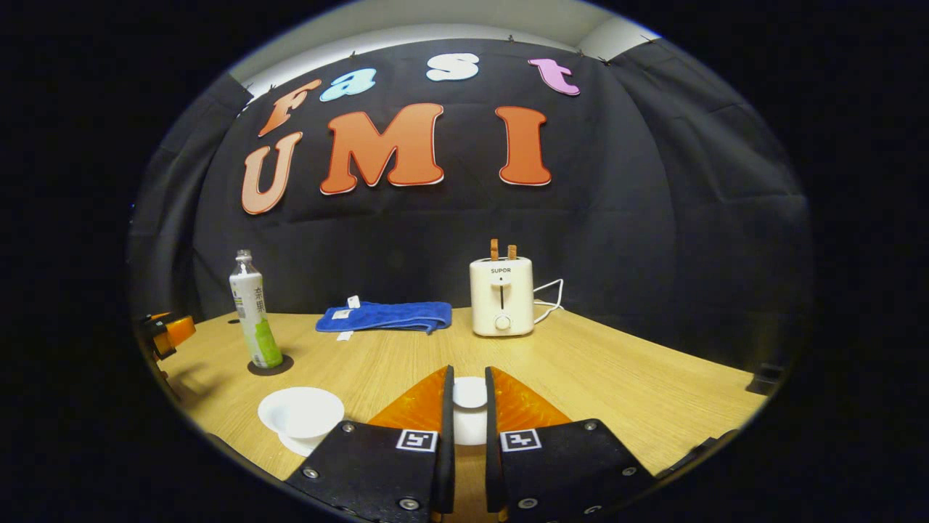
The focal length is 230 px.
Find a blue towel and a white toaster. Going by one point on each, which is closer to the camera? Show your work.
Blue towel: at (424, 317), depth ~ 54.5 cm
White toaster: at (501, 277), depth ~ 42.6 cm
Depths: 42.6 < 54.5
Answer: white toaster
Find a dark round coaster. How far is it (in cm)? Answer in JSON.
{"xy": [285, 365], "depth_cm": 28.1}
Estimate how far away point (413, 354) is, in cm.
38.9
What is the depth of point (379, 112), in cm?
54.7
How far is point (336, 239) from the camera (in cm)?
61.2
